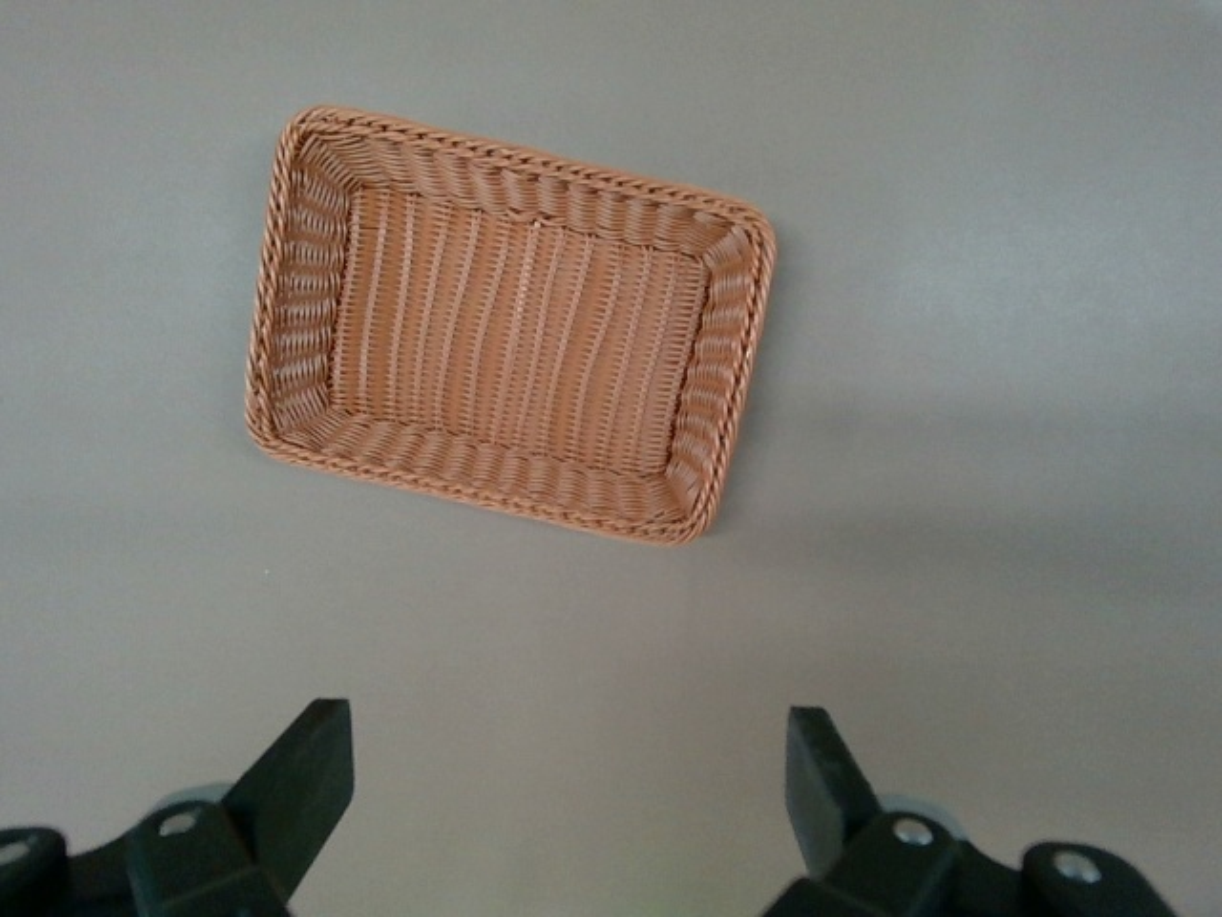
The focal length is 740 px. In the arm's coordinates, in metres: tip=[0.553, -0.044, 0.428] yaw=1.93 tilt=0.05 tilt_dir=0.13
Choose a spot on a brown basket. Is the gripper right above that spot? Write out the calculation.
Brown basket: at (510, 319)
Where the gripper would land: (610, 473)
Offset right in the image ~ -0.073 m
Offset up in the image ~ 0.118 m
Image right, in the arm's axes = (cos(yaw), sin(yaw)) = (cos(1.93), sin(1.93)) = (-0.352, 0.936)
Image up, in the arm's axes = (-sin(yaw), cos(yaw)) = (-0.936, -0.352)
Move = offset right * image right + offset up * image up = -0.073 * (-0.352, 0.936) + 0.118 * (-0.936, -0.352) = (-0.085, -0.110) m
Target = tip + move = (0.553, -0.044) + (-0.085, -0.110) = (0.468, -0.154) m
Length of the move = sqrt((-0.085)**2 + (-0.110)**2) = 0.139 m
Lined up (within 0.02 m)? 0.139 >= 0.02, so no
